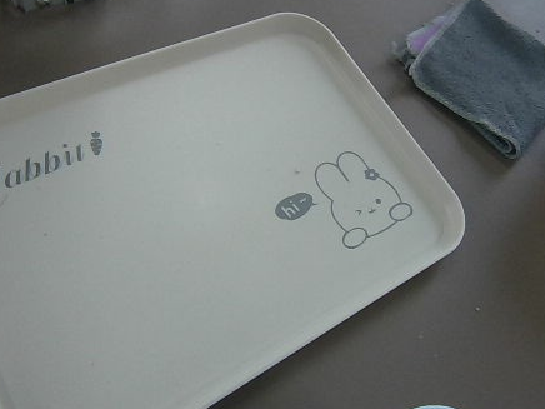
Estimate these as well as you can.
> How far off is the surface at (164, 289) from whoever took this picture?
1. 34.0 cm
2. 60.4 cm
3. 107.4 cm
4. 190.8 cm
1. 34.0 cm
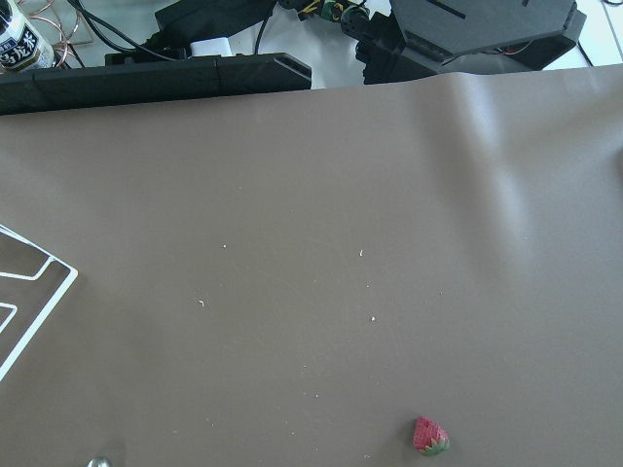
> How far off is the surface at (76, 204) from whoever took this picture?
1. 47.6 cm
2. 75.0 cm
1. 47.6 cm
